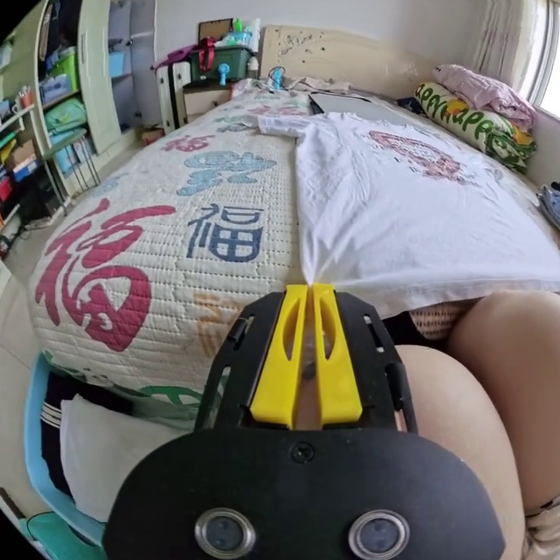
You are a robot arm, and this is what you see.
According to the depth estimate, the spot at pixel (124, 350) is 277 mm from the camera.
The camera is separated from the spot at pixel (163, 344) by 279 mm.
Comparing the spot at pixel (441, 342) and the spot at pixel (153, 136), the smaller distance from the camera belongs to the spot at pixel (441, 342).
